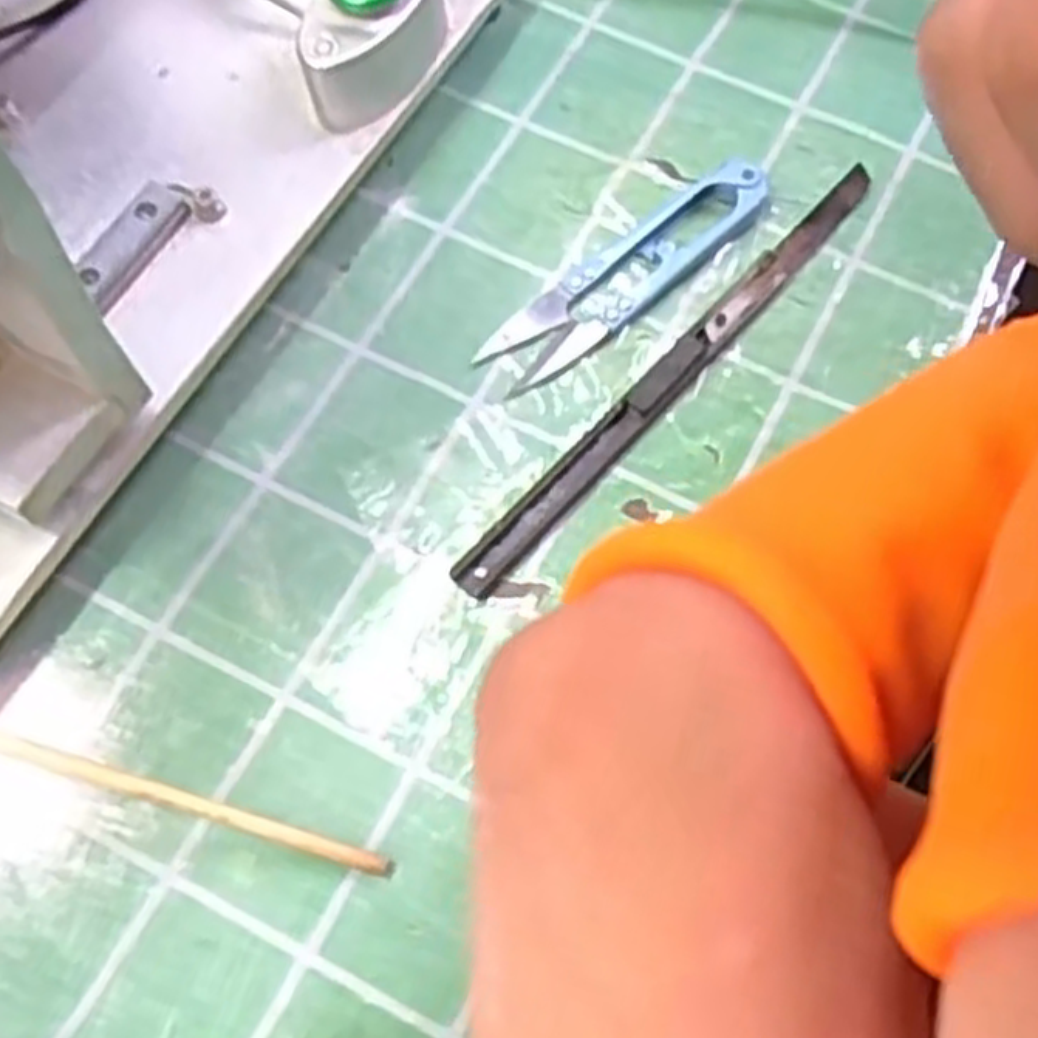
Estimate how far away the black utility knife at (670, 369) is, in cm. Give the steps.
Edges: (864, 167), (462, 593)
Physical size parallel to the image plane ≈ 16.8 cm
Size in pixels = √((864 - 462)² + (593 - 167)²) = 586 px
Focal length ≈ 1140 px
Depth = focal length · physical size / size in pixels = 1140 · 16.8 / 586 = 32.7 cm
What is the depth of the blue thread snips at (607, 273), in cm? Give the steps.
Edges: (478, 365), (753, 165)
Physical size parallel to the image plane ≈ 10.0 cm
Size in pixels = √((753 - 478)² + (365 - 165)²) = 340 px
Depth = focal length · physical size / size in pixels = 1140 · 10.0 / 340 = 33.5 cm
